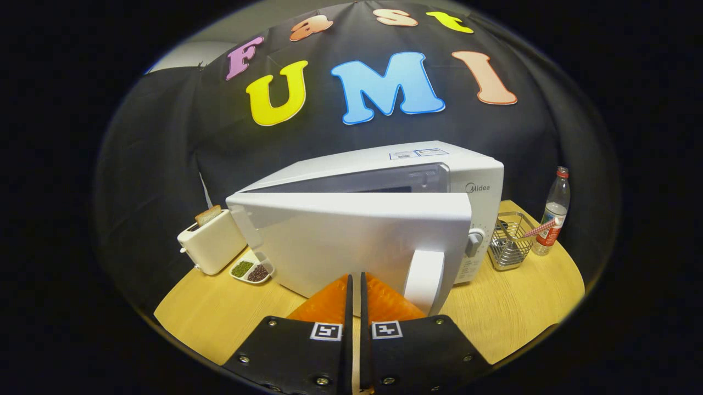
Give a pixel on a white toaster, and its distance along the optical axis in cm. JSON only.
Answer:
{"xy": [211, 241], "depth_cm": 38.9}

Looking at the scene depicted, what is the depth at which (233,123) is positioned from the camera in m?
0.590

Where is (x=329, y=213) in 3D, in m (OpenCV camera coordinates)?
(-0.020, 0.007, 0.132)

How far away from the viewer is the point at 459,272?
0.746ft

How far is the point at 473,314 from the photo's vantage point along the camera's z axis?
182mm

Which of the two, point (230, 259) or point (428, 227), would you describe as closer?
point (428, 227)

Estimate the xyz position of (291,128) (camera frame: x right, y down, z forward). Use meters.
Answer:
(-0.245, -0.326, 0.585)

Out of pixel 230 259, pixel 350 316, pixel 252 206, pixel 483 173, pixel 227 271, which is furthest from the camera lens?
pixel 230 259

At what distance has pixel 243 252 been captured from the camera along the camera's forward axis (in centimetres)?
50.5

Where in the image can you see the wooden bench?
[510, 313]

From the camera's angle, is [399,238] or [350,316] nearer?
[350,316]

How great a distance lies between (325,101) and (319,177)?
499 mm

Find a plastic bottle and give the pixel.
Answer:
(553,211)

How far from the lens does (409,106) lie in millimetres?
472

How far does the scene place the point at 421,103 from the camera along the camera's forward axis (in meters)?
0.455

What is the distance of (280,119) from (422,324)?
75.0cm

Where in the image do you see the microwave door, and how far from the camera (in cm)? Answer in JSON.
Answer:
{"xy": [351, 241], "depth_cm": 13.6}

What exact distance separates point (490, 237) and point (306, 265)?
0.238 meters

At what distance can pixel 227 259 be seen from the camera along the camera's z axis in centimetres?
43.8

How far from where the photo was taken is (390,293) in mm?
107

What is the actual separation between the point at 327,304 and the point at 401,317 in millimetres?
46

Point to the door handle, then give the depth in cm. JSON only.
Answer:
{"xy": [424, 279], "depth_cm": 10.0}

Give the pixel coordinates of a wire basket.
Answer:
[509,241]
